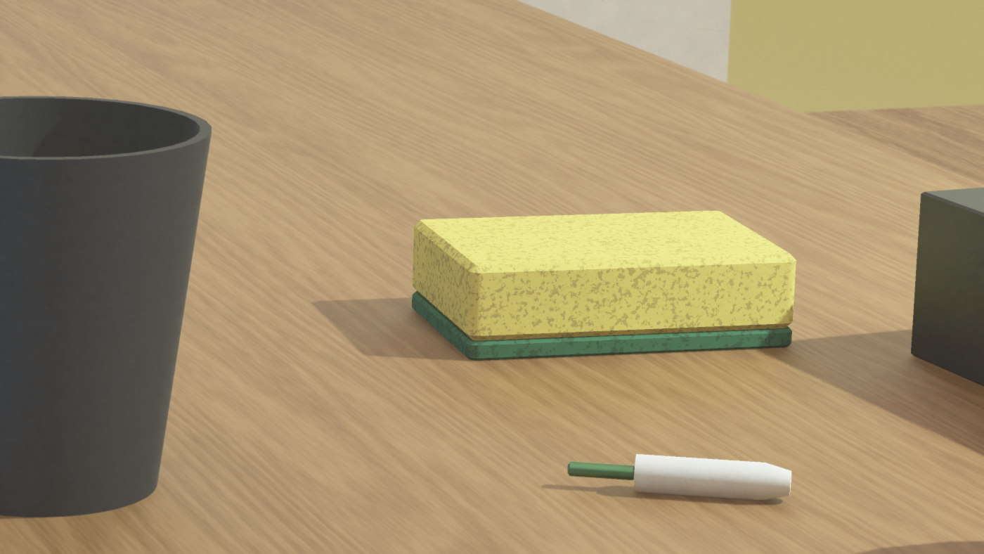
<question>Tell me the distance between the surface at (545,24) and the plug at (694,477). (Unit: mm)</question>
<answer>796 mm</answer>
<question>Depth to the plug at (694,477), please. (Unit: mm)</question>
<answer>897 mm</answer>
<question>what is distance between the surface at (126,253) and the sponge at (601,285)
(Unit: mm)</question>
<answer>227 mm</answer>
<question>Given the sponge at (601,285) and the surface at (22,511), return the one farther from the camera.</question>
<answer>the sponge at (601,285)</answer>
<question>camera-to-surface at (545,24) minus camera-to-surface at (138,292), in mm?</question>
<answer>818 mm</answer>
<question>What's the camera's distance to the surface at (595,282), in mm?</question>
<answer>1037 mm</answer>
